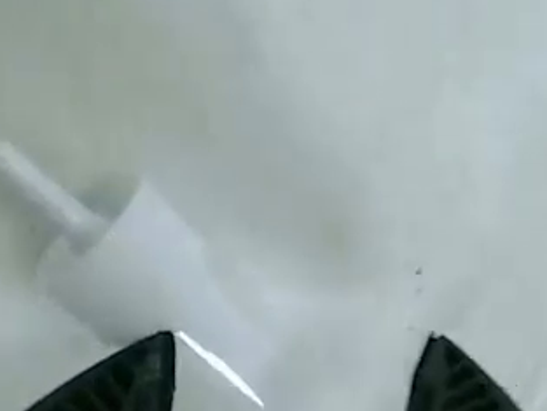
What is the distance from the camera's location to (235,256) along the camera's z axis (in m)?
0.140

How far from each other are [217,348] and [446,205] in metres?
0.049

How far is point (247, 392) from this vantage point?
14.9cm

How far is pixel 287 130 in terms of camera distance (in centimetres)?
13.4

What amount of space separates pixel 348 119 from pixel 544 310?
5.3 centimetres

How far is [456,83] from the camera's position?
5.28 inches

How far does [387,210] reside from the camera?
14.0 cm

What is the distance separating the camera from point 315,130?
0.134 metres

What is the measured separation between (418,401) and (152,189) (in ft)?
0.184

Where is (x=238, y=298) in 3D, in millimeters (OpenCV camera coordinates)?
(-6, 17, 143)

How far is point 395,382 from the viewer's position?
0.501 feet

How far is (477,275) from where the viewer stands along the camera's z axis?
0.146 meters

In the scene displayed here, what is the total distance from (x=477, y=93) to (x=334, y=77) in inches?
0.95

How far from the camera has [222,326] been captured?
14.4cm

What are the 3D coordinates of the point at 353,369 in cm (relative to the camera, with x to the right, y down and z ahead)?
(1.6, 3.2, 15.1)

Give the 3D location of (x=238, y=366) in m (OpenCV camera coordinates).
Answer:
(-0.007, 0.031, 0.148)

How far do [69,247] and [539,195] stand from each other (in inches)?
3.26

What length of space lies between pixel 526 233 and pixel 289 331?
4.6 centimetres
